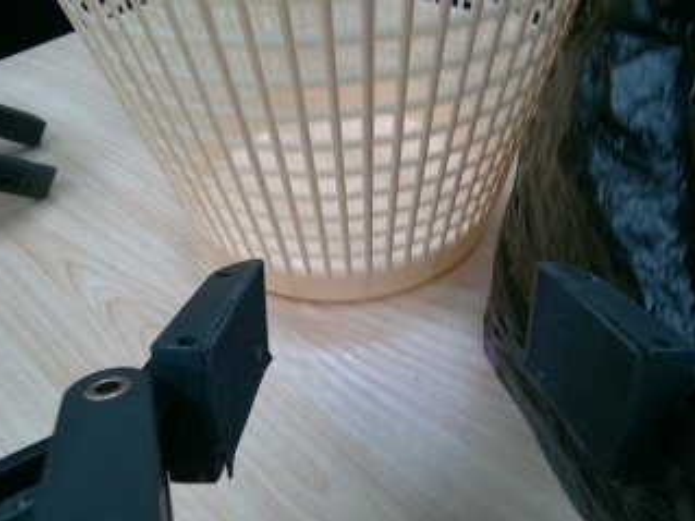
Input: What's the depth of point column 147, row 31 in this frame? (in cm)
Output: That's 14.0 centimeters.
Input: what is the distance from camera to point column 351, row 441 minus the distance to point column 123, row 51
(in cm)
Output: Point column 351, row 441 sits 4.3 centimeters further back.
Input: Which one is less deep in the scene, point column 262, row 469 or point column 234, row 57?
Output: Point column 234, row 57, by the look of it.
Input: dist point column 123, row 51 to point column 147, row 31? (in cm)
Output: About 2.0 centimeters, straight-line.
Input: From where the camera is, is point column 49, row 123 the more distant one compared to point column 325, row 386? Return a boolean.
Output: True
